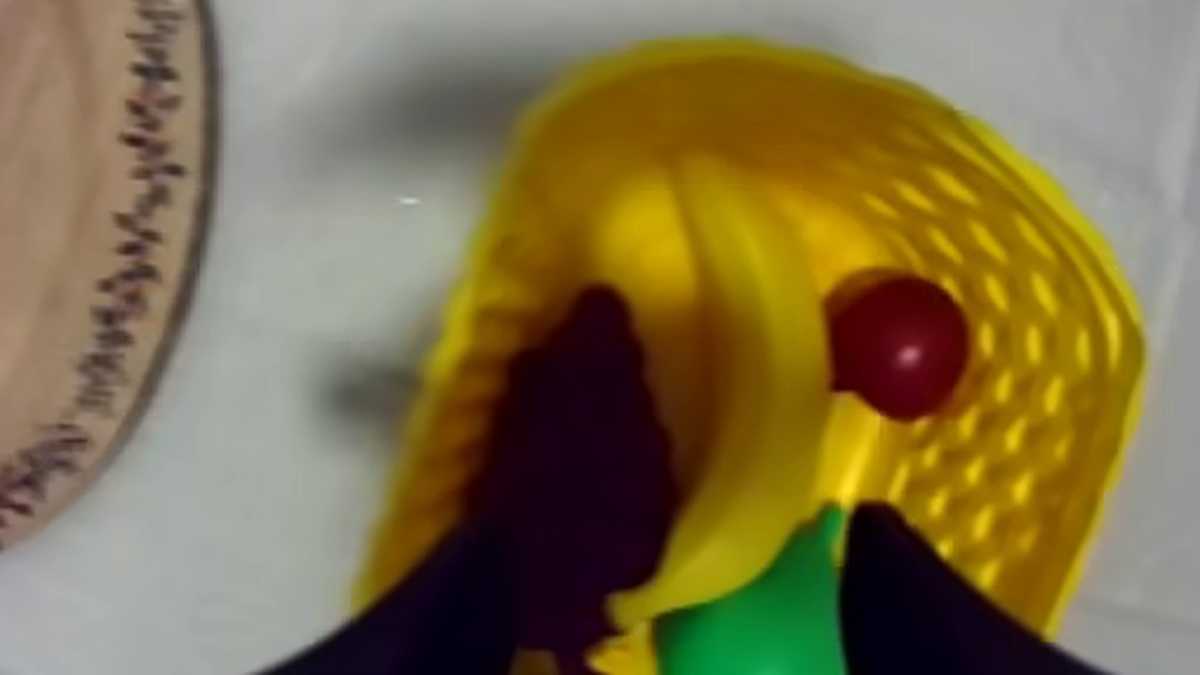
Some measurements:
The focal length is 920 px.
**Question:** At what distance from the camera does the banana appear? Answer in m.
**Answer:** 0.274 m.

**Question:** At what distance from the camera does the yellow basket appear? Answer in m.
**Answer:** 0.263 m.

**Question:** At what distance from the camera does the green pear appear? Answer in m.
**Answer:** 0.260 m.

**Question:** At what distance from the camera does the small red fruit appear? Answer in m.
**Answer:** 0.280 m.

**Question:** Can I get the width of the small red fruit? Answer in m.
**Answer:** 0.044 m.

